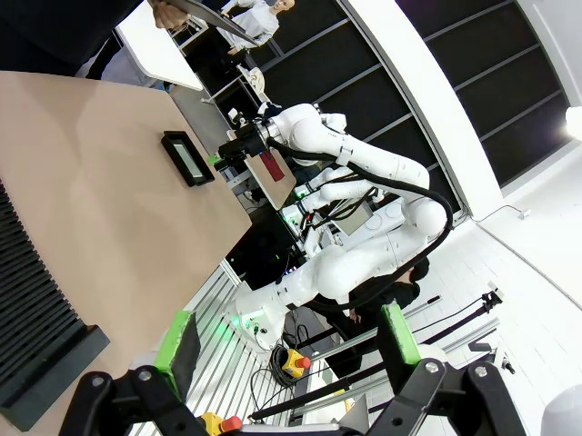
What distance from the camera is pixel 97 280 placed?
0.45 m

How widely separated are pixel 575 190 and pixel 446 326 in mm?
2651

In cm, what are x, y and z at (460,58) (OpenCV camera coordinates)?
(247.6, -239.7, 394.1)

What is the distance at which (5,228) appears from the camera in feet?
1.01

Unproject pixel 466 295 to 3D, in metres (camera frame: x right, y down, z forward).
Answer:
(1.951, 0.809, 3.254)

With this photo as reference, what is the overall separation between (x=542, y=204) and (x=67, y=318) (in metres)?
4.86

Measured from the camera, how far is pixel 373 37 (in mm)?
4035

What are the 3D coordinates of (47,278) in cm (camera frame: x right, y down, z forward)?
(-31.6, 7.2, 34.3)

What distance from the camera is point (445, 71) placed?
4.04 metres

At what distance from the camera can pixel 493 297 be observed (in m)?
0.60

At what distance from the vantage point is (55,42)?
515 millimetres

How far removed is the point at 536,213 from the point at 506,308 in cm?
169.5

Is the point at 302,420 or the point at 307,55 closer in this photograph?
the point at 302,420

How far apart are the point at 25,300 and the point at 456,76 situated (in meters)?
5.14

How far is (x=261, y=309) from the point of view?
3.345 feet

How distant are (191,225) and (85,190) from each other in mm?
320

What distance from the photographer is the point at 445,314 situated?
10.593 ft

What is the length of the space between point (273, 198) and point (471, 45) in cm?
408.6

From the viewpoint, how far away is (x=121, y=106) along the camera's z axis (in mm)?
756

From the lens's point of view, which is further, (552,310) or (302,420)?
(552,310)

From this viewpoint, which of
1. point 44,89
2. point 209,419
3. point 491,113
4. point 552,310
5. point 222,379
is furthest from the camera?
point 491,113

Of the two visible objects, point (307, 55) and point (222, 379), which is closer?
point (222, 379)

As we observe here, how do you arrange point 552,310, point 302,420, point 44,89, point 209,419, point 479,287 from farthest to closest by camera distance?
point 479,287 → point 552,310 → point 302,420 → point 209,419 → point 44,89
